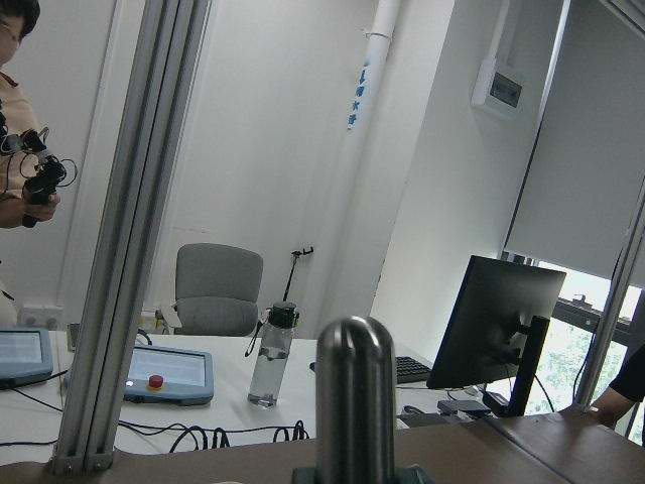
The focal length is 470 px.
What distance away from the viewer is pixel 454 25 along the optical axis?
2292 millimetres

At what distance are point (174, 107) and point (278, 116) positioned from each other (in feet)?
7.299

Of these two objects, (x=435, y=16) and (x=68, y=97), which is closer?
(x=68, y=97)

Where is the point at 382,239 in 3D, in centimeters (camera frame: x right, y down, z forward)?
(31.0, -2.7, 244.8)

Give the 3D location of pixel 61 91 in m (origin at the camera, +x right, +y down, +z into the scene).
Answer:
(-1.200, -0.705, 2.149)

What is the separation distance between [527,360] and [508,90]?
1.842m

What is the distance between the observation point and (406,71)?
8.027 ft

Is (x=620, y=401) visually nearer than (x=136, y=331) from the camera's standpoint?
No

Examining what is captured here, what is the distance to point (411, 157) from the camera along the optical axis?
2.354m

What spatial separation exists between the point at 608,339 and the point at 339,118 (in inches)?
81.15

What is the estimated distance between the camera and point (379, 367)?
11.7 cm

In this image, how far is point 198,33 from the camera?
52.9 centimetres

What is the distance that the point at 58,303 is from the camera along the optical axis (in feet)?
7.628

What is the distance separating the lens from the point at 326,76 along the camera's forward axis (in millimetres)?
2771

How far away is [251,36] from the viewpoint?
250.4 cm

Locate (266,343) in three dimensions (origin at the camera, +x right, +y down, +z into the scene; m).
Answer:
(-0.128, 0.223, 1.059)

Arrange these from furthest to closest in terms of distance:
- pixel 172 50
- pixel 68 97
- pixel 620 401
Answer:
1. pixel 68 97
2. pixel 620 401
3. pixel 172 50

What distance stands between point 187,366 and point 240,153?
1.718 meters

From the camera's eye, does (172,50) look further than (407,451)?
No

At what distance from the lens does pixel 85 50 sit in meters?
2.156

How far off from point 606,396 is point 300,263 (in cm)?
189.0

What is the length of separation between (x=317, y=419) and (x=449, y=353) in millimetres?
1001

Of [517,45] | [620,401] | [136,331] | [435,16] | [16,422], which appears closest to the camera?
[136,331]
